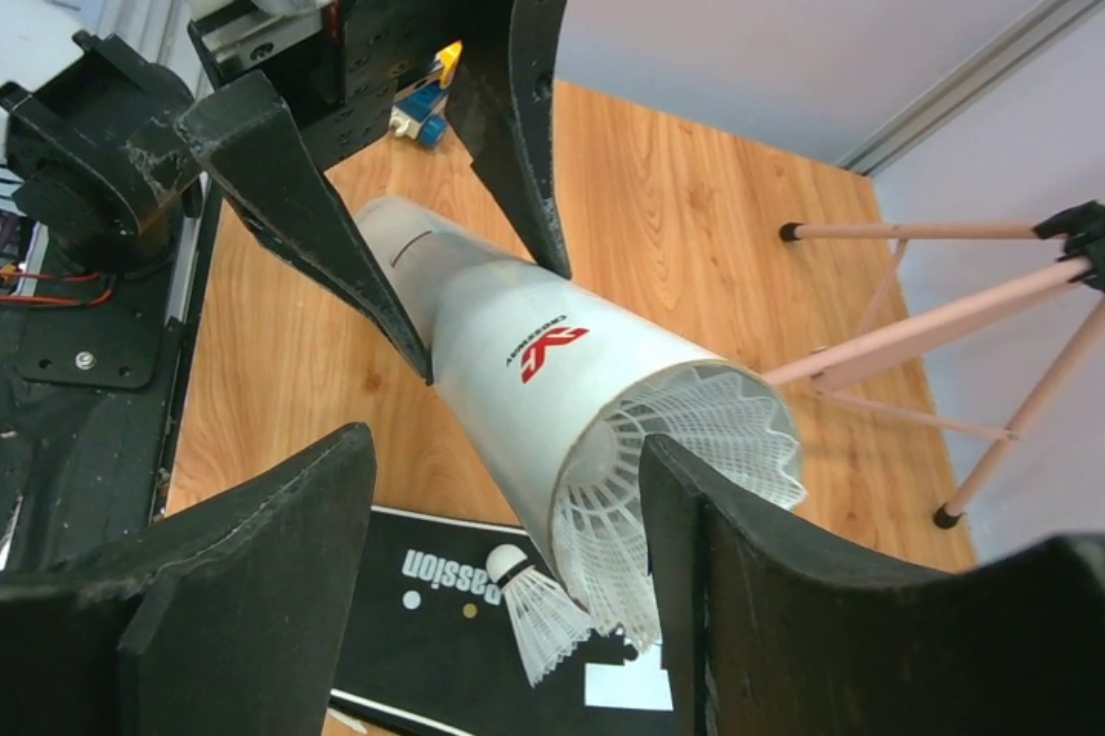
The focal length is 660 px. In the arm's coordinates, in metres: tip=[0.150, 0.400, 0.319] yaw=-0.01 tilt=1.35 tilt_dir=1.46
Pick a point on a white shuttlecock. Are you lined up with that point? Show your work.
White shuttlecock: pixel (548, 620)
Going straight down, the gripper lands at: (503, 444)
Offset right in the picture ≈ 0.134 m
Offset up in the picture ≈ -0.013 m
Picture right, in the arm's axes = (cos(yaw), sin(yaw)) = (cos(-0.01), sin(-0.01)) = (1.000, -0.010)
Picture up, in the arm's axes = (-sin(yaw), cos(yaw)) = (0.010, 1.000)
Move = offset right × picture right + offset up × picture up = 0.134 × (1.000, -0.010) + (-0.013) × (0.010, 1.000) = (0.134, -0.014) m
Target = tip + move = (0.150, 0.400) + (0.134, -0.014) = (0.284, 0.386) m
Length of the move = √(0.134² + (-0.014)²) = 0.135 m
Lined up (within 0.02 m)? 0.135 ≥ 0.02, so no
